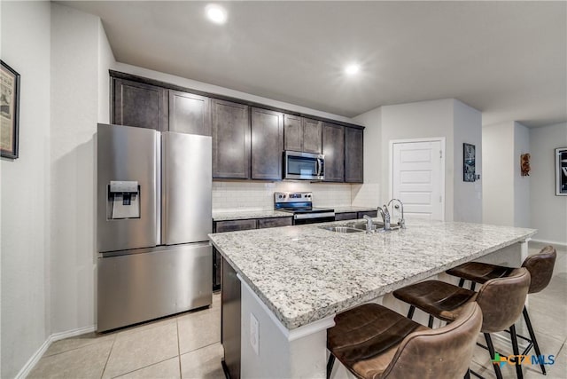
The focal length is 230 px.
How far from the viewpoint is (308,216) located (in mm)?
3322

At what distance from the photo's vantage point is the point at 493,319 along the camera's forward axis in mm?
1025

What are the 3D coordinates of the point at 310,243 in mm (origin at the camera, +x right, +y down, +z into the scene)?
(163, 325, 1395)

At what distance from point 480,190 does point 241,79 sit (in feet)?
15.3

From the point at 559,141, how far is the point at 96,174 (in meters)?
8.41

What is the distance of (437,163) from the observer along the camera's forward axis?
3.77 metres

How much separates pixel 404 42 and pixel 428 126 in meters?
1.98

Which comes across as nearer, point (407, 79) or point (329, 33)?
point (329, 33)

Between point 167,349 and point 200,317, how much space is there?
1.49 feet

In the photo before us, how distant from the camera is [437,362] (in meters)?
0.62

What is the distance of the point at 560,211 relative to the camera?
16.8 feet

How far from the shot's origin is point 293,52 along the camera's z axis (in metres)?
2.51

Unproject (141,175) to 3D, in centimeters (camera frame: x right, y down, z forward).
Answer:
(-125, -12, 204)

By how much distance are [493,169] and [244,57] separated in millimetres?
5906

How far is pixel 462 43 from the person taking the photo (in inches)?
91.8

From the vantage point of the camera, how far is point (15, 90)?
146 cm

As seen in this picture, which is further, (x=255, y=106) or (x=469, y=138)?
(x=469, y=138)

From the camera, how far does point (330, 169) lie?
4.01 meters

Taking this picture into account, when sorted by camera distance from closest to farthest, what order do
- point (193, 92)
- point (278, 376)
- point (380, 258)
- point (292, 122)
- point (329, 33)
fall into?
point (278, 376) → point (380, 258) → point (329, 33) → point (193, 92) → point (292, 122)

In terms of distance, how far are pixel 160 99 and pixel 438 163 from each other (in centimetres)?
412

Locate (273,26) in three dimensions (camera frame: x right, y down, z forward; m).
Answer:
(-0.09, -1.47, 2.10)

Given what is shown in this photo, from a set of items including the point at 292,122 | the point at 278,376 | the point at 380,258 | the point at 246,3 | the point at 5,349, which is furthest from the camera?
the point at 292,122

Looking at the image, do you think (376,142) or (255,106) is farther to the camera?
(376,142)
